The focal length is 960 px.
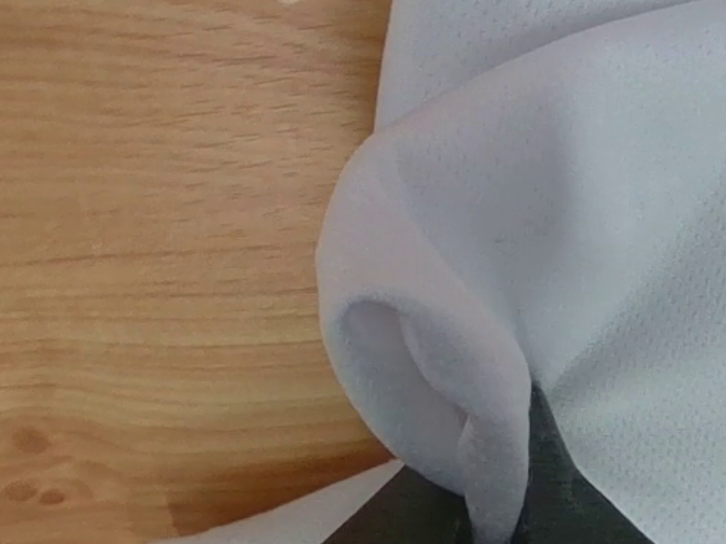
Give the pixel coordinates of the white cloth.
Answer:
[474,413]

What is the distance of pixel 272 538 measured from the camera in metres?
0.160

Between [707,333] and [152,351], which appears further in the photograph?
[152,351]

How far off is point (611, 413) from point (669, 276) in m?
0.024

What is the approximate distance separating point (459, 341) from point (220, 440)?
0.215ft

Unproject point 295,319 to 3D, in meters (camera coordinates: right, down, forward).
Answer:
(-0.010, 0.007, 0.151)

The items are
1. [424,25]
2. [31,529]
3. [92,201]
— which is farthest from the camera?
[31,529]

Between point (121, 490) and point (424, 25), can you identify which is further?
point (121, 490)

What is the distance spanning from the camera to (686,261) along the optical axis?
0.130 m

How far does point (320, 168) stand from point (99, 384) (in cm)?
5.2

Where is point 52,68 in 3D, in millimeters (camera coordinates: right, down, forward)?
(-42, -28, 140)

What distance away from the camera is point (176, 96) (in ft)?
0.458

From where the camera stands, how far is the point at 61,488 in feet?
0.550

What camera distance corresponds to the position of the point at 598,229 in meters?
0.128

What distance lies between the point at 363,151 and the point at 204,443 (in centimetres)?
6.1

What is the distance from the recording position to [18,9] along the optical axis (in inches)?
5.41

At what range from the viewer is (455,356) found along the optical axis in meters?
0.109

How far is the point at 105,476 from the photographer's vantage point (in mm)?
166
